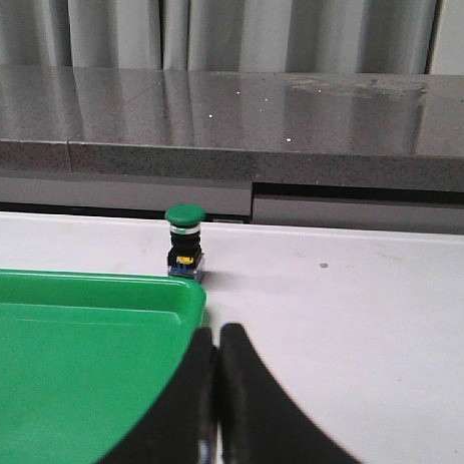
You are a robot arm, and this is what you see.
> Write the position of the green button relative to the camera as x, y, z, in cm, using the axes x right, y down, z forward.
(-3.4, -1.4, 45.6)
